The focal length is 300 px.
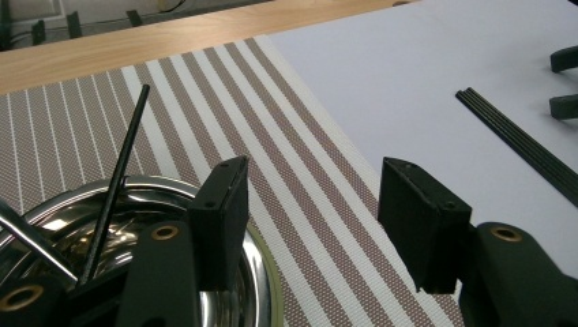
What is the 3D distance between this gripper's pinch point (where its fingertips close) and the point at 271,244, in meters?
0.102

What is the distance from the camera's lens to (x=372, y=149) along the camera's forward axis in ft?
0.838

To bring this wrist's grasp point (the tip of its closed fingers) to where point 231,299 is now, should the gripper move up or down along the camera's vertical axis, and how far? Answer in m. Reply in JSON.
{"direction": "down", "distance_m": 0.064}

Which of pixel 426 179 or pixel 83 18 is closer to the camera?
pixel 426 179

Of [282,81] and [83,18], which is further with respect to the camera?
[83,18]

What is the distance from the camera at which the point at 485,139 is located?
10.87 inches

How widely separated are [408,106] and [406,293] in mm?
175

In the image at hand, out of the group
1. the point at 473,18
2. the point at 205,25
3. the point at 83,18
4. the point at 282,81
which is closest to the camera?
the point at 282,81

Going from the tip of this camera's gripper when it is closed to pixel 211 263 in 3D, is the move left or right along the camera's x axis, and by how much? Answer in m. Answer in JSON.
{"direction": "left", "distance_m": 0.029}

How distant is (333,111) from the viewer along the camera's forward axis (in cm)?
27.4

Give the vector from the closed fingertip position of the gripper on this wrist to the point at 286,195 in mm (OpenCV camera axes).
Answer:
(-11, 16, 108)

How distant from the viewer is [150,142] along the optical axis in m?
0.235

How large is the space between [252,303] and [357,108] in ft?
0.667

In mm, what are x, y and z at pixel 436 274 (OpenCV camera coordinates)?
(37, 28, 74)

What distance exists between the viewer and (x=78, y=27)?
4.437ft

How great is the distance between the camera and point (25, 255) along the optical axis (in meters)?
0.142

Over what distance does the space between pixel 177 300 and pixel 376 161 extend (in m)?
0.220

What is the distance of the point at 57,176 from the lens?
0.212m

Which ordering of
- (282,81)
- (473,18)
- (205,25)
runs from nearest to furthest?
(282,81), (205,25), (473,18)

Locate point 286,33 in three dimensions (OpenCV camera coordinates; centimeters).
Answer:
(-0.2, -14.7, 33.3)

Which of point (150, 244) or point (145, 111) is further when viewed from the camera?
point (145, 111)

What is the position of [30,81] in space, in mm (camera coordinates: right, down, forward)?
(-243, -78, 276)

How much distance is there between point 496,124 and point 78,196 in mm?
341

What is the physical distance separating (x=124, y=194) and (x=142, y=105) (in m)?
0.058

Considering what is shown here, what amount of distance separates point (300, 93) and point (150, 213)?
0.174 meters

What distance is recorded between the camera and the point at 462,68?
1.091ft

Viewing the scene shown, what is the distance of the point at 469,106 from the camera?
29.5 centimetres
